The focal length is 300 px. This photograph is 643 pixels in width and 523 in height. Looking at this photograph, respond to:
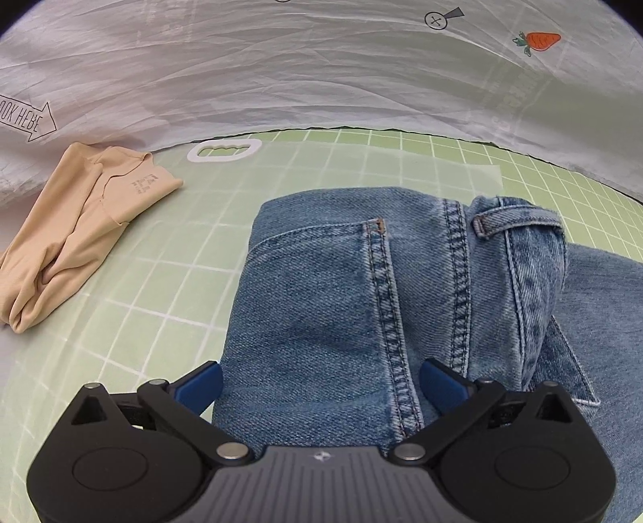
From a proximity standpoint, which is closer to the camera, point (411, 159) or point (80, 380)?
point (80, 380)

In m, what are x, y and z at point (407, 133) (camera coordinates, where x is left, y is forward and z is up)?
(-0.102, 0.312, 0.188)

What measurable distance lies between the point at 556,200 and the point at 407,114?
0.20m

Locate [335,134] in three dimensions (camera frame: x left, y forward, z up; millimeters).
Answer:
(-16, 311, 178)

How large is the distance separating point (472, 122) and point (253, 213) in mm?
298

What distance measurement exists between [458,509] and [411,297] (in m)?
0.10

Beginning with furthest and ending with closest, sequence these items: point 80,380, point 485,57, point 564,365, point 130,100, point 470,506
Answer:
point 130,100 → point 485,57 → point 80,380 → point 564,365 → point 470,506

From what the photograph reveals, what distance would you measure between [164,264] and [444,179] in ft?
0.84

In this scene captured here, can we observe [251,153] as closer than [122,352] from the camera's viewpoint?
No

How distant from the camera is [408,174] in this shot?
259mm

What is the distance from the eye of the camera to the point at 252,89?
310 mm

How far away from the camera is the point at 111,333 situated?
17.8 centimetres

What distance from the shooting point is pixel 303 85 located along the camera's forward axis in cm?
30.6

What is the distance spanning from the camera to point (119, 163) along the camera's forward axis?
0.30 m

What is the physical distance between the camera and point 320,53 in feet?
0.90

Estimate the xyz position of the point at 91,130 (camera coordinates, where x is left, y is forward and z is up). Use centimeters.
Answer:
(31.8, 27.7, 22.2)

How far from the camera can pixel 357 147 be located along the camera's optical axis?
0.29m

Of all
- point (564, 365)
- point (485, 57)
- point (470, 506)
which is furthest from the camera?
point (485, 57)

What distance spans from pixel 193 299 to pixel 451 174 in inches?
10.01

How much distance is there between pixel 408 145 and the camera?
0.29 metres

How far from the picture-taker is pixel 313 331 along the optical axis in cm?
12.9

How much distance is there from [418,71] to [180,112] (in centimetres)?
31.0

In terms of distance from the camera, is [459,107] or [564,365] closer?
[564,365]
